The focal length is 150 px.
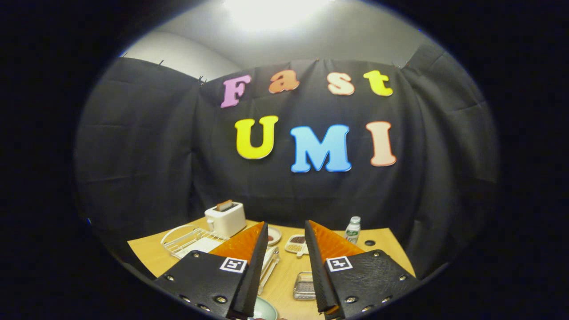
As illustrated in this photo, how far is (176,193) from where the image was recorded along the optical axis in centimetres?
84.5

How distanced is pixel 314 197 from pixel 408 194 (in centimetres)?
61.7

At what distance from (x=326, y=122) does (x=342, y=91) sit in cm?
28.1

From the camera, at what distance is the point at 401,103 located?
2.136 ft

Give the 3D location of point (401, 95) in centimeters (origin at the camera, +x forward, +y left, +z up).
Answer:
(64.4, -75.7, 54.3)

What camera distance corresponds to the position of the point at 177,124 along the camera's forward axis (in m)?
0.823

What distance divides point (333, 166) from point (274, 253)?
1.949 feet

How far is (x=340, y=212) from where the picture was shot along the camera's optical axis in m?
0.792

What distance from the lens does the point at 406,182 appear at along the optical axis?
2.191 ft

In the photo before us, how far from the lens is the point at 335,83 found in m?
0.781

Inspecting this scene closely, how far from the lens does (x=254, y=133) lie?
0.899m

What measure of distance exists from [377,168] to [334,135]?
33.5 centimetres

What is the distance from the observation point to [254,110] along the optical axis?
2.951 ft

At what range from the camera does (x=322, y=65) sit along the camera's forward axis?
795 millimetres

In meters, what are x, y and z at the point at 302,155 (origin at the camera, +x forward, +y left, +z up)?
(0.837, -0.075, 0.067)

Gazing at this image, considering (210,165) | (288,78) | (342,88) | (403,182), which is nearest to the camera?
(403,182)

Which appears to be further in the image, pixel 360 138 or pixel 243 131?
pixel 243 131

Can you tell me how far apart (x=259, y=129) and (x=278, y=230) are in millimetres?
694

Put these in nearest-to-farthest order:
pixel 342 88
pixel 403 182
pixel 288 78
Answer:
1. pixel 403 182
2. pixel 342 88
3. pixel 288 78

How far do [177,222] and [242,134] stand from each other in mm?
935

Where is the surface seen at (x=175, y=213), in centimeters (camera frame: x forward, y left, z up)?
(80.1, 86.6, -41.3)

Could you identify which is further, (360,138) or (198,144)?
(198,144)
